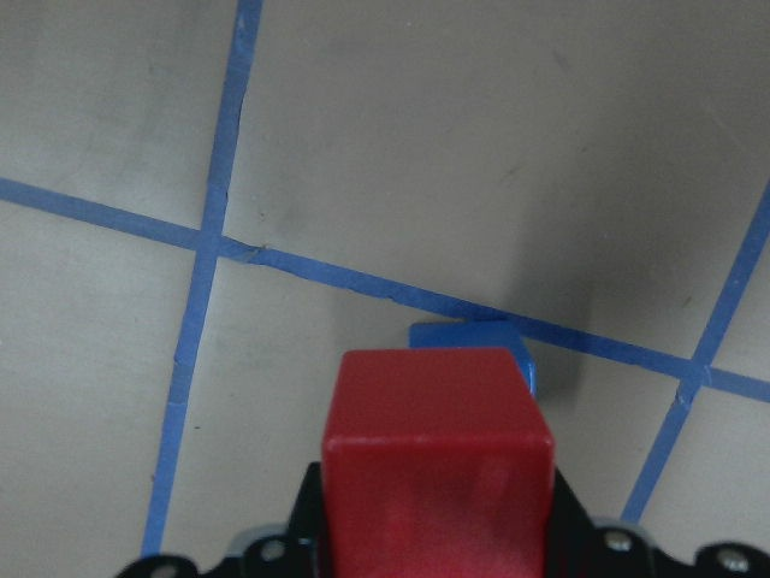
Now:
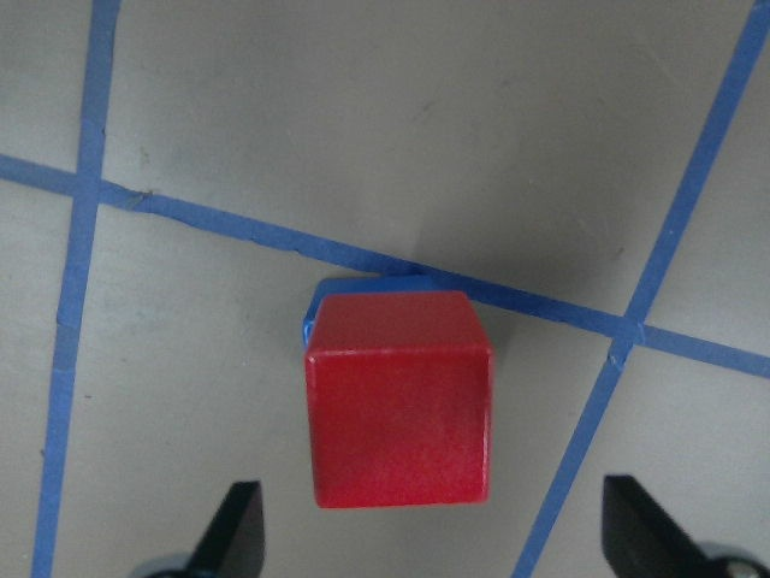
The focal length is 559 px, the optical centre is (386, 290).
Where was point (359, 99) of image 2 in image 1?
[451, 165]
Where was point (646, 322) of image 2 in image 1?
[713, 365]
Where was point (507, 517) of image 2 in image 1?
hidden
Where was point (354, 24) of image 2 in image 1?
[449, 102]
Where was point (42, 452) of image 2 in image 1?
[153, 477]
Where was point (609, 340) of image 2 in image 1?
[677, 381]
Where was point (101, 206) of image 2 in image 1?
[220, 259]
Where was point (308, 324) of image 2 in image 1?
hidden
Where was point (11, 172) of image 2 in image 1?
[144, 229]
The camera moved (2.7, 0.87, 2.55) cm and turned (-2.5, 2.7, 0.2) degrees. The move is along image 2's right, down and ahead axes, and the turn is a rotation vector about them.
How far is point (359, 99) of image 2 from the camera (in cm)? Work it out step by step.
Same point in image 1: (451, 165)
Lens distortion: small
With the camera's turn undone = (451, 165) rotated by (2.5, -2.7, -0.2) degrees = (424, 140)
Parallax in x = 424 - 359 = 65 px
Pixels from centre = 424 - 386 = 38 px
Depth = (focal length * move right - pixels from centre * move ahead) / parallax = (559 * 2.7 - 38 * 2.55) / 65 = (1509.3 - 96.9) / 65 = 1412.4 / 65 = 21.7 cm
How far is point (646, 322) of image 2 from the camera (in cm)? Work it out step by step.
Same point in image 1: (713, 365)
Lens distortion: small
With the camera's turn undone = (713, 365) rotated by (2.5, -2.7, -0.2) degrees = (677, 338)
Parallax in x = 677 - 646 = 31 px
Pixels from centre = 677 - 386 = 291 px
Depth = (focal length * move right - pixels from centre * move ahead) / parallax = (559 * 2.7 - 291 * 2.55) / 31 = (1509.3 - 742.05) / 31 = 767.25 / 31 = 24.8 cm
